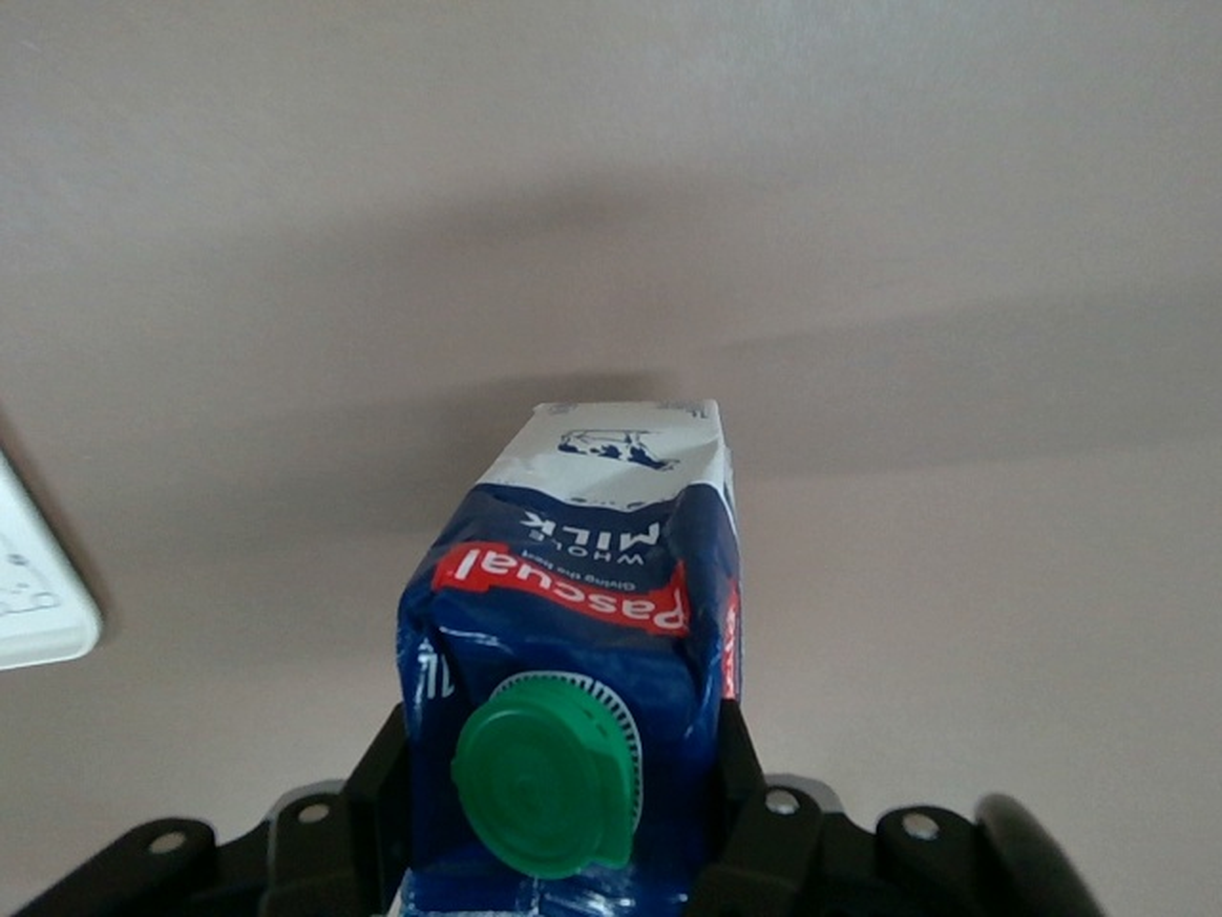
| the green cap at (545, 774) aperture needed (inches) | 1.2 |
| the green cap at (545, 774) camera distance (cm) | 11.8 |
